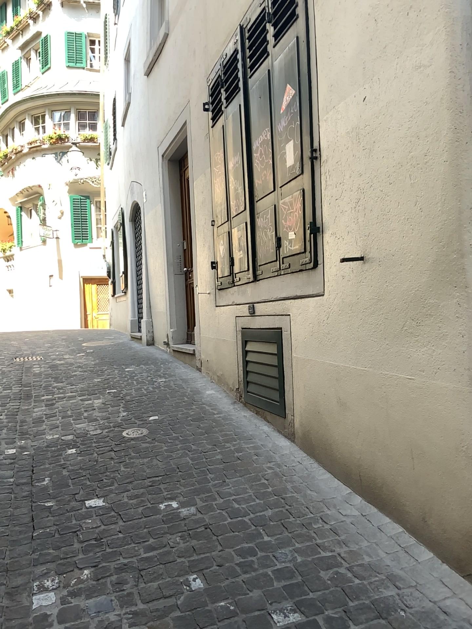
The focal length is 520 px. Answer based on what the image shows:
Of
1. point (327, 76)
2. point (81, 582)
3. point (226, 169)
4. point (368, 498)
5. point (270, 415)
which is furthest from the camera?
point (226, 169)

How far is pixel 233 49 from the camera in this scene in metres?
4.18

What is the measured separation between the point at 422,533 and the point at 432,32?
208 centimetres

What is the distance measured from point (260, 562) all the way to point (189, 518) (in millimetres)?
511

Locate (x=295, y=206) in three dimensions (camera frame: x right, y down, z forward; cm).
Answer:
(37, -68, 335)

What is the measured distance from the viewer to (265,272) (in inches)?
153

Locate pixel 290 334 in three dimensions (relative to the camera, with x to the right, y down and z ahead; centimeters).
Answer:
(36, 15, 355)

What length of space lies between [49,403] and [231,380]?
5.37 ft

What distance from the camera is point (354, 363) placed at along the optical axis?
2.75 m

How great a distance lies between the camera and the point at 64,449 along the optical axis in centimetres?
358

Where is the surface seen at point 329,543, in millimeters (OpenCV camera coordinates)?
(413, 1030, 2346)

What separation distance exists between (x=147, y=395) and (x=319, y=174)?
2751 mm

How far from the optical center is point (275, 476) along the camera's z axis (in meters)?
3.04

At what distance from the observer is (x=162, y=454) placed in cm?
344

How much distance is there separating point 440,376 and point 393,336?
1.10ft

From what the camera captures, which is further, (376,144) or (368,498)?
(368,498)

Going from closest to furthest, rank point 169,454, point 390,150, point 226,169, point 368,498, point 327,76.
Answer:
point 390,150
point 368,498
point 327,76
point 169,454
point 226,169

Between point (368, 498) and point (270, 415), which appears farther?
point (270, 415)

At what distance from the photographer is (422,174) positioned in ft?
7.05

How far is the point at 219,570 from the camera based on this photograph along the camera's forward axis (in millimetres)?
2174

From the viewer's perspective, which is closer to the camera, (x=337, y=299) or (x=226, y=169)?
(x=337, y=299)

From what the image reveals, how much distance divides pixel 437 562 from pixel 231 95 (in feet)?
11.7

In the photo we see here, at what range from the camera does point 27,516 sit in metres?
2.67
